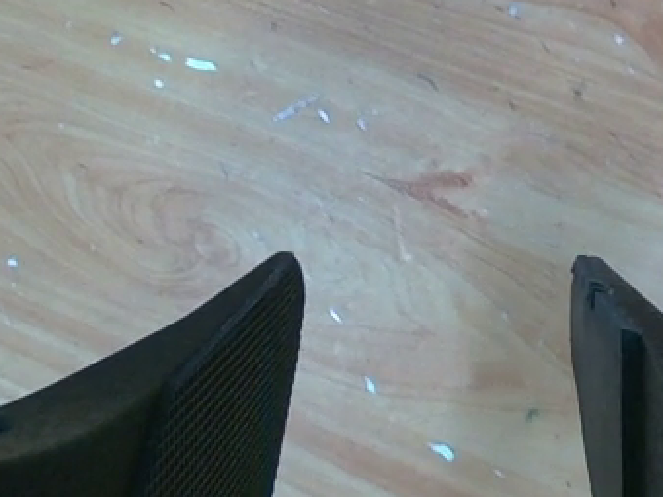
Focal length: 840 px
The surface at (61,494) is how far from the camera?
The depth is 2.7in.
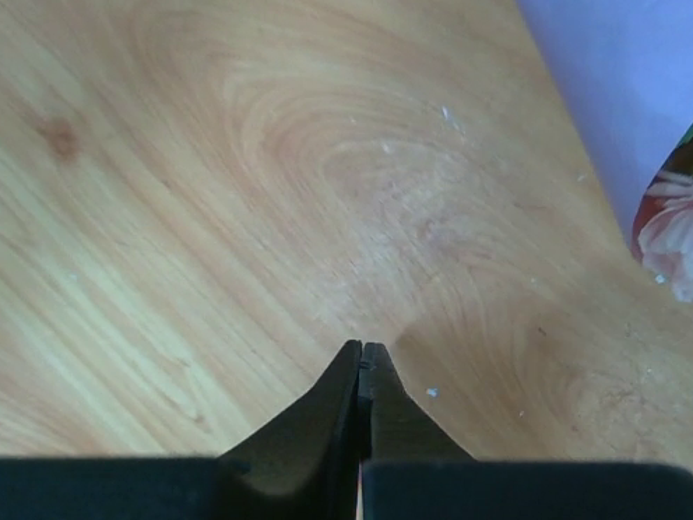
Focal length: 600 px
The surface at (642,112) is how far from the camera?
The depth is 4.0in.
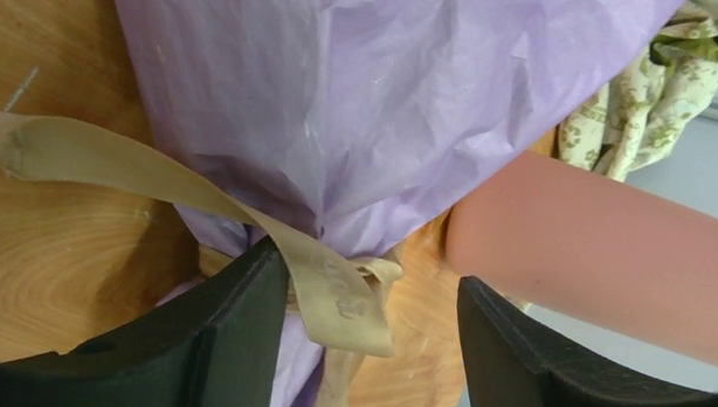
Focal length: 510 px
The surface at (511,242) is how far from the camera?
The depth is 14.7in.
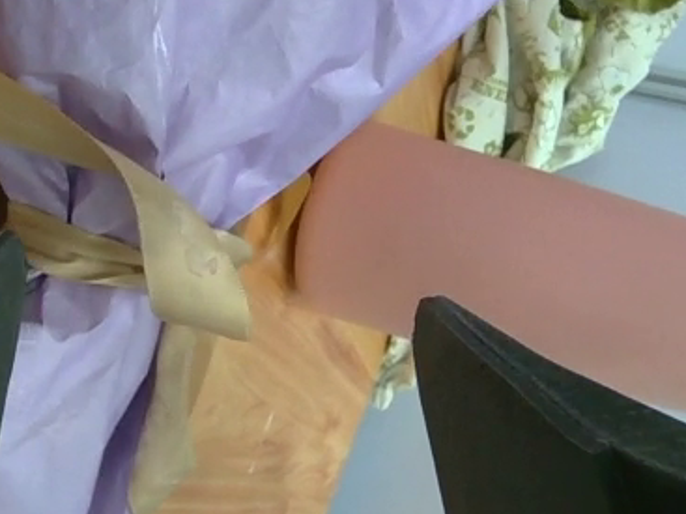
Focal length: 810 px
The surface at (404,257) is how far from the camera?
The depth is 17.4in.
